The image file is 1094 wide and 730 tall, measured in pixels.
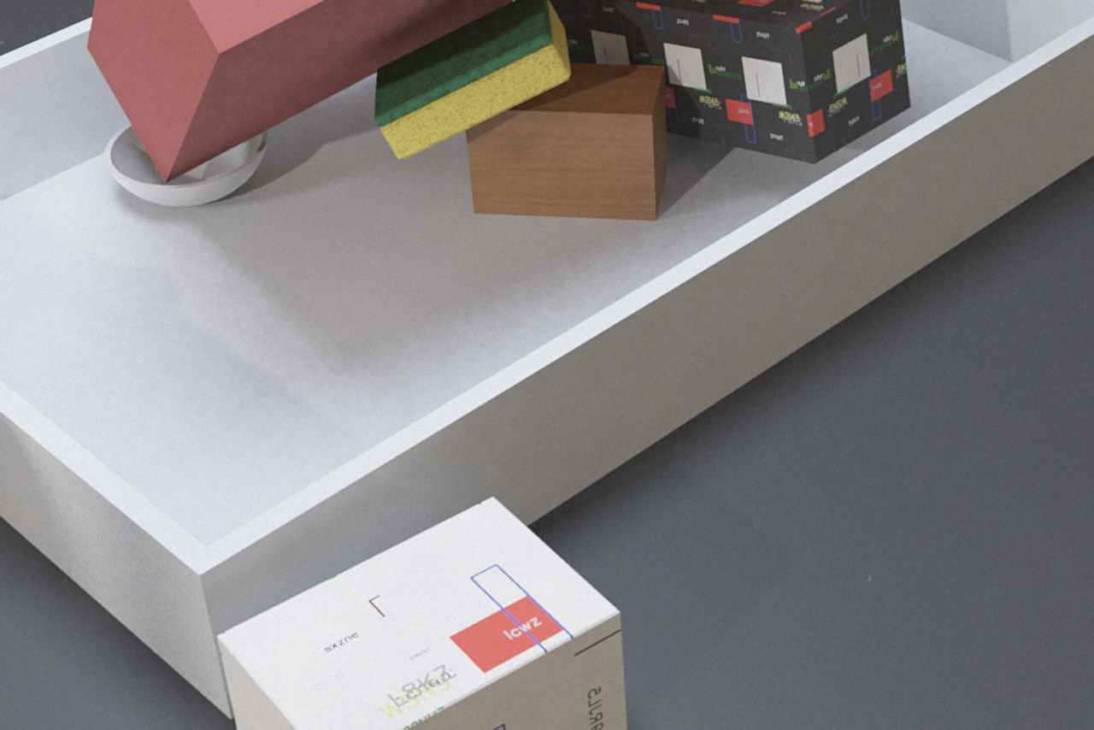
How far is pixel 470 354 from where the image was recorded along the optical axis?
983mm

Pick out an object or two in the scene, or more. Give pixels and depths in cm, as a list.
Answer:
- sponge [470, 75]: 100.2 cm

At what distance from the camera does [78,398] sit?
0.975 m

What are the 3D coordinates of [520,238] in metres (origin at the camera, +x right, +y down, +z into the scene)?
(-0.013, -0.063, 1.056)

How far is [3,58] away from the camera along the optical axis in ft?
3.573

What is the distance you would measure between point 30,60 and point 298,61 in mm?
203

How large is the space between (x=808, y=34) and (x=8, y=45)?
51.6 cm

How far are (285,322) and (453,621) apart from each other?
0.293 metres

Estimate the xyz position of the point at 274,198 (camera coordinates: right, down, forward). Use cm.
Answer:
(-14.1, -8.6, 110.0)

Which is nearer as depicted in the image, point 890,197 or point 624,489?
point 624,489

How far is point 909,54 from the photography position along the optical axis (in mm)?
1178

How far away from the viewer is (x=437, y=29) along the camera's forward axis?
43.08 inches

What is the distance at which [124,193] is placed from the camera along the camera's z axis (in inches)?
43.85

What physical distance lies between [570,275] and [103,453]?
24.0cm

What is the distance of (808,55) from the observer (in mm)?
999

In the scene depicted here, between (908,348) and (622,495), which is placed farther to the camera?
(908,348)

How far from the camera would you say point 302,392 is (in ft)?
3.174

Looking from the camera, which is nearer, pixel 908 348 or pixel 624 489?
pixel 624 489
